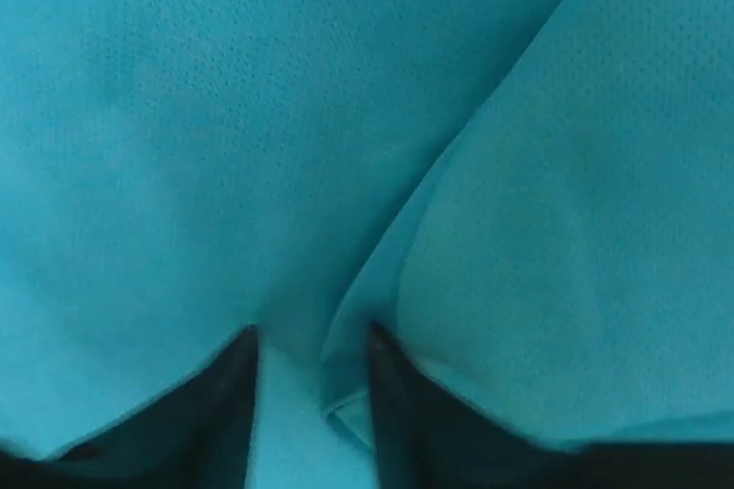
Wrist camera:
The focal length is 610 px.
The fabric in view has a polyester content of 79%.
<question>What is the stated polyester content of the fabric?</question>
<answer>The stated polyester content of the fabric is 79%.</answer>
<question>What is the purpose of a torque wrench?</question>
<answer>A torque wrench is used to tighten a fastener to a specified torque.</answer>
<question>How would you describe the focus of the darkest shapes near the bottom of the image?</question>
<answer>Blurry and out of focus.</answer>
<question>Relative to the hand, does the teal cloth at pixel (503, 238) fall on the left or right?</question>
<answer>Should be right.</answer>
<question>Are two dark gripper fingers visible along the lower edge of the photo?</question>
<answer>Yes, two dark gripper fingers are visible there.</answer>
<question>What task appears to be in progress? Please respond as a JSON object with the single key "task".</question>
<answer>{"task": "handling or folding fabric"}</answer>
